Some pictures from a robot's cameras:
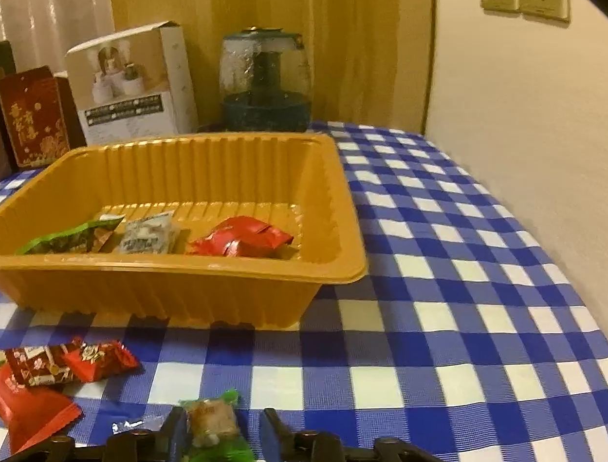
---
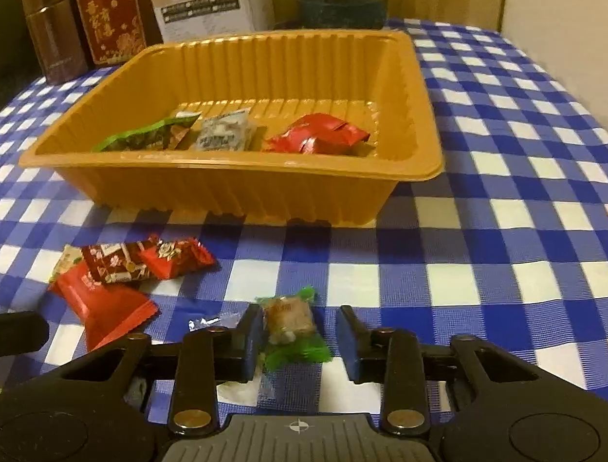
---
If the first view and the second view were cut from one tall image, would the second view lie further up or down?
down

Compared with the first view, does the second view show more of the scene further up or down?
down

